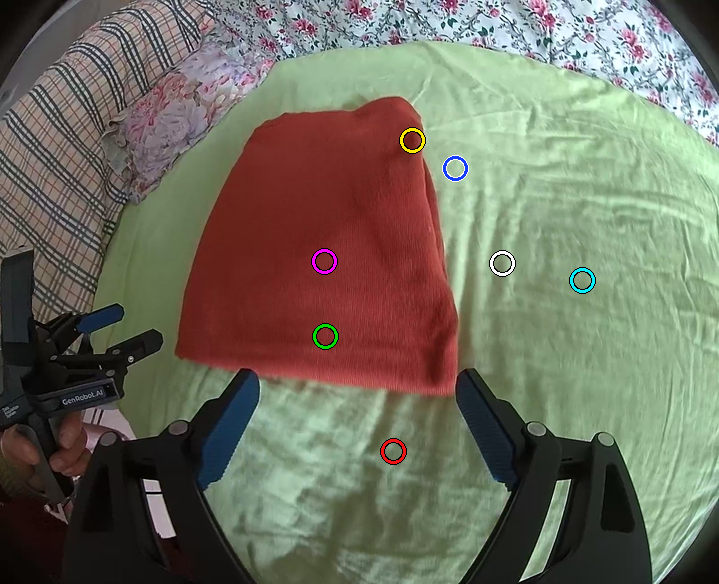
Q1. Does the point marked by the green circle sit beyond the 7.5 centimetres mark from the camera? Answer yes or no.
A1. Yes

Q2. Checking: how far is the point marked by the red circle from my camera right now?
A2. Approx. 16.8 centimetres

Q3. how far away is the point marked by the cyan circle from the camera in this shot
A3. Approx. 16.7 centimetres

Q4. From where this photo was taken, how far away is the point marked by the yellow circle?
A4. Approx. 21.3 centimetres

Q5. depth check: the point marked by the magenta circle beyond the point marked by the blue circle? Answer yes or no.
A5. No

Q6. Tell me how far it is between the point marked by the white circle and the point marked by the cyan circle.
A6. Approx. 7.3 centimetres

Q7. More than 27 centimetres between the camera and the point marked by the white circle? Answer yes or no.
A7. No

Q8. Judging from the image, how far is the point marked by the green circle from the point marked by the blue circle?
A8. Approx. 21.2 centimetres

